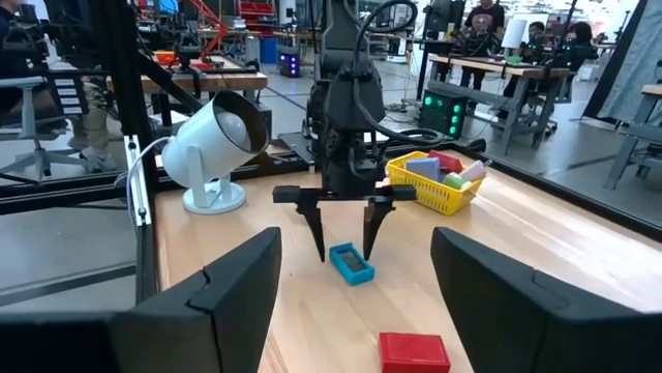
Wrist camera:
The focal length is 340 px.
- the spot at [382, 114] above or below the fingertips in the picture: Above
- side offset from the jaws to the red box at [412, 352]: Right by 66 millimeters
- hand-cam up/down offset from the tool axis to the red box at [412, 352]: Down by 199 millimeters
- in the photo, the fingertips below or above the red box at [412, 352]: Above
